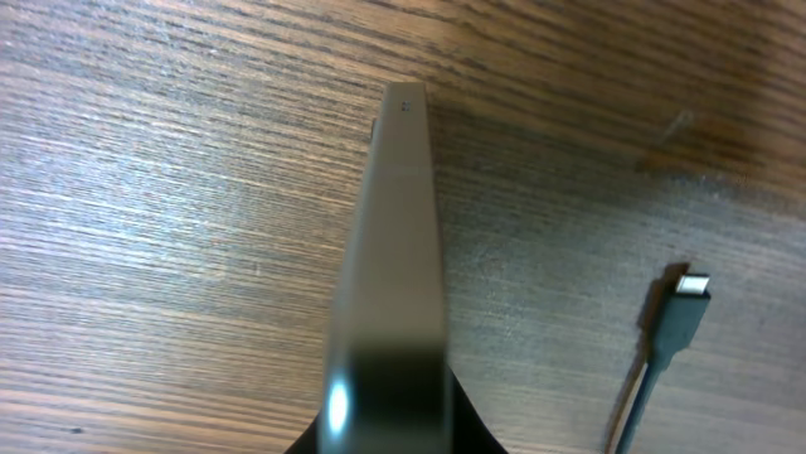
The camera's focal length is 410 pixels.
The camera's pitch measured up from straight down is 32 degrees.
